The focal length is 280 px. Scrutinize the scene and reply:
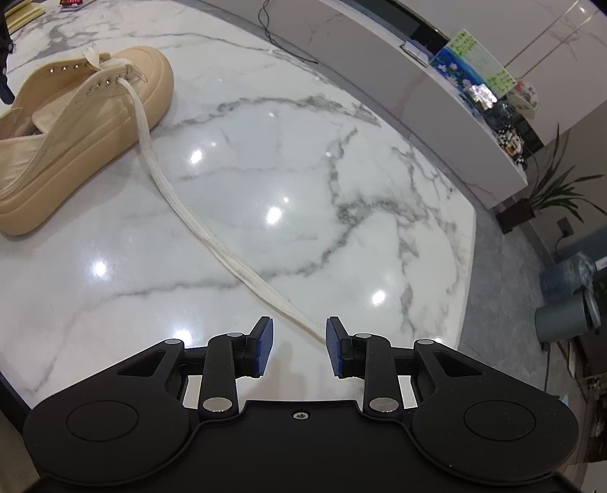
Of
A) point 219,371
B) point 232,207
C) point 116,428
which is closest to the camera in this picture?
point 116,428

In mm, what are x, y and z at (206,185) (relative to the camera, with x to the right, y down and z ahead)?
(-91, -67, 256)

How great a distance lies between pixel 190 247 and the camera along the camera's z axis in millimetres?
230

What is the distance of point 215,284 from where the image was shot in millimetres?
227

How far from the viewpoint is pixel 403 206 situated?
36.5 centimetres

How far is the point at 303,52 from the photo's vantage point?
118.2cm

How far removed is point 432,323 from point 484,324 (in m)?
0.937

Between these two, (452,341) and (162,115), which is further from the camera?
(452,341)

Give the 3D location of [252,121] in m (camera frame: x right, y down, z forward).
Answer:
(-0.059, -0.160, 0.311)

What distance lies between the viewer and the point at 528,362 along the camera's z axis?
3.529 ft

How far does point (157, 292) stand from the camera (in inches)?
8.07

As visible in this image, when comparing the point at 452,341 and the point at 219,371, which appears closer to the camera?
the point at 219,371

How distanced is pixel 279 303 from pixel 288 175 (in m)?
0.142

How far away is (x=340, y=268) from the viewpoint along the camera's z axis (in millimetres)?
285

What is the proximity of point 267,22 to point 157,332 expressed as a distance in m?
1.578

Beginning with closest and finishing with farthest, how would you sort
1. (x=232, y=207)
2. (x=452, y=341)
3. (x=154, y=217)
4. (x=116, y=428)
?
(x=116, y=428)
(x=154, y=217)
(x=232, y=207)
(x=452, y=341)

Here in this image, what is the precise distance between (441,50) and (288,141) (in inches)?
52.64

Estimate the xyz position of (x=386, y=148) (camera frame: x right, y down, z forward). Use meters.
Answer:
(0.129, -0.164, 0.401)

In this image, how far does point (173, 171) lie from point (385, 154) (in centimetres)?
29.6

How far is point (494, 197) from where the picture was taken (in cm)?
125.8

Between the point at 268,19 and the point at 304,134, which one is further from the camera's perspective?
the point at 268,19

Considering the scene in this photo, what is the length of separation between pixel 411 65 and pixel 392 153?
0.998 metres

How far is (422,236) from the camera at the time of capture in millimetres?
358
